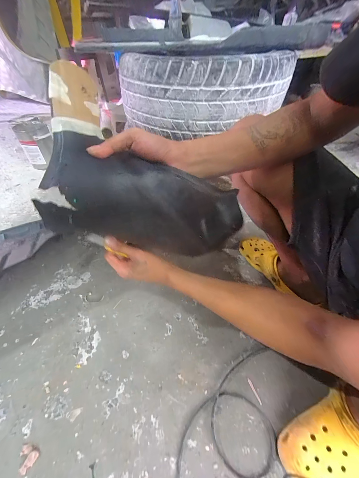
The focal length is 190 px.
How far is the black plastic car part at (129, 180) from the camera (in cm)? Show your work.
Edges: (48, 73), (242, 226)
Physical span ≈ 35.5 cm
Apparent span = √((242 - 48)² + (226 - 73)²) = 247 px
Depth = focal length · physical span / apparent span = 190 · 35.5 / 247 = 27.3 cm
